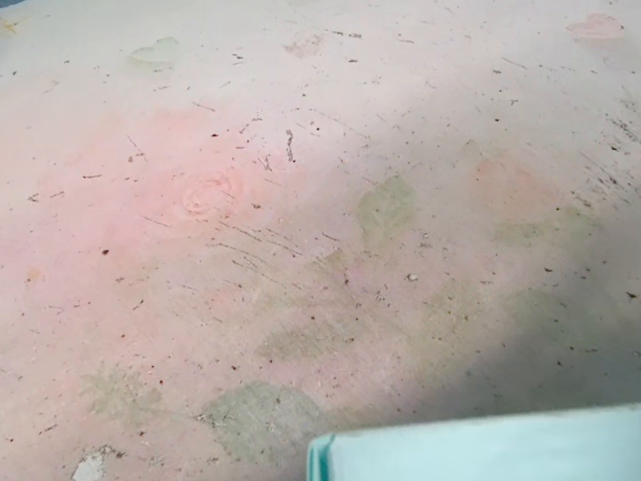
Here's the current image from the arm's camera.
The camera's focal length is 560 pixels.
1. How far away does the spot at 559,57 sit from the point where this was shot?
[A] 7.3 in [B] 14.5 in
[B] 14.5 in
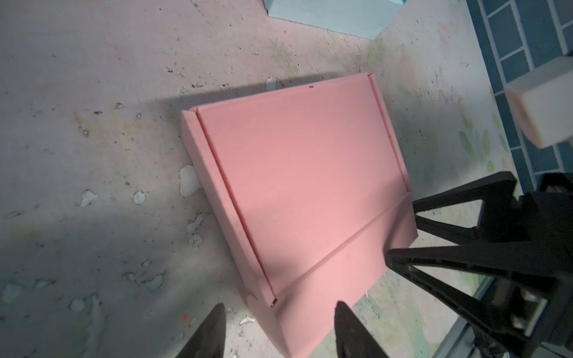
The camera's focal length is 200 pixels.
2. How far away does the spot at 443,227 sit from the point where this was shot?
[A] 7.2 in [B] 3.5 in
[A] 7.2 in
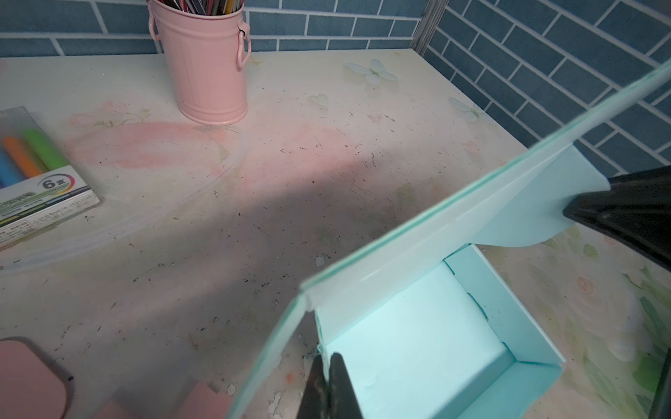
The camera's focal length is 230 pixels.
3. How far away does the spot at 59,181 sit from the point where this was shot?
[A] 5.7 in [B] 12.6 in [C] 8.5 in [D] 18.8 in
[C] 8.5 in
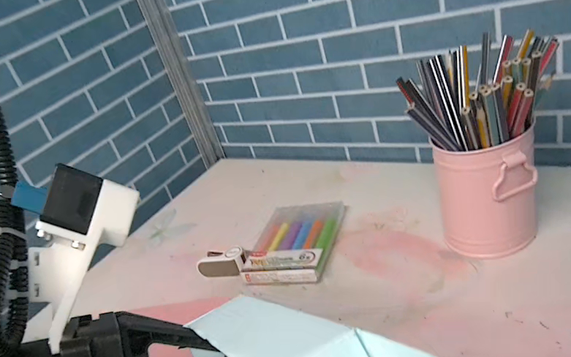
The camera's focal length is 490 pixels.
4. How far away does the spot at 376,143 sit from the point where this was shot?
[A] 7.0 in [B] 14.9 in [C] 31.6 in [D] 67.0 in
[C] 31.6 in
